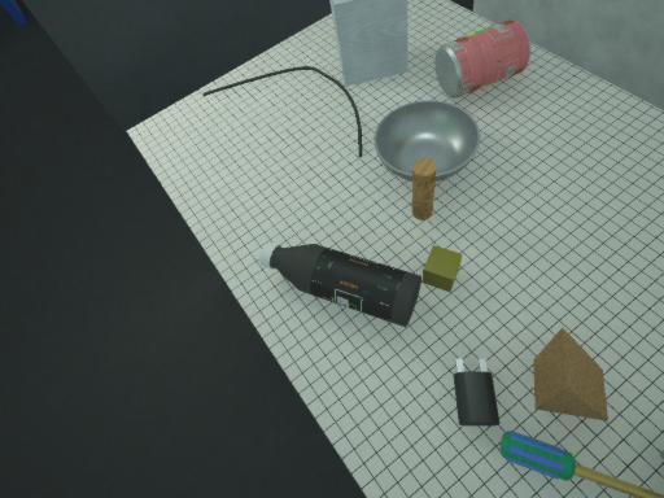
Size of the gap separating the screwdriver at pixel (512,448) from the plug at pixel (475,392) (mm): 8mm
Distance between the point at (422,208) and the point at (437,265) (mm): 82mm
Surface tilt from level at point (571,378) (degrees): 55 deg
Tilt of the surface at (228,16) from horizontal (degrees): 90 deg
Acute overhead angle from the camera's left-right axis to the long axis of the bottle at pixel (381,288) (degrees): 24 deg
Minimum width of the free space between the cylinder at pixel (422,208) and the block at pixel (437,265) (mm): 56mm
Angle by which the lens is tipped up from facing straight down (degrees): 32 deg
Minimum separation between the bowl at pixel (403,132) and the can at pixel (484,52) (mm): 40mm
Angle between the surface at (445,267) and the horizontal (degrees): 1 deg
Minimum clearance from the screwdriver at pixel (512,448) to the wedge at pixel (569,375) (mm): 29mm
